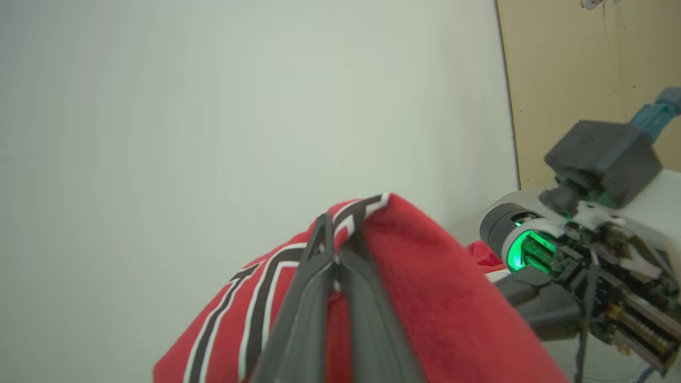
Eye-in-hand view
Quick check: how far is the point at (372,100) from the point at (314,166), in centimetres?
33.2 cm
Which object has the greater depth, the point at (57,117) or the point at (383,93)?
The point at (383,93), by depth.
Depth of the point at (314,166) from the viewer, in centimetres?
Around 81.0 cm.
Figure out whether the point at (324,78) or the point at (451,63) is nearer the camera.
The point at (324,78).
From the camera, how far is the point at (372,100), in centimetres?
Looks like 91.5 cm.
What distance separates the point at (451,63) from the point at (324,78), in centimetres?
51.7 cm
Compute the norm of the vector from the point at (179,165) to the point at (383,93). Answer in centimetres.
About 69.6 cm.
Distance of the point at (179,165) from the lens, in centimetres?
About 62.3 cm.
